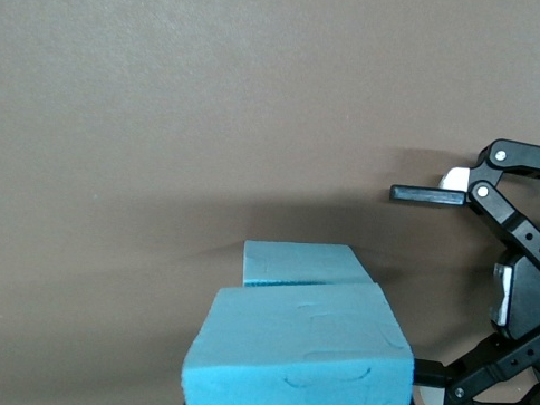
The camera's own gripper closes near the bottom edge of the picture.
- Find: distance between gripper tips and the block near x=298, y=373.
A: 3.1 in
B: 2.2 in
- B
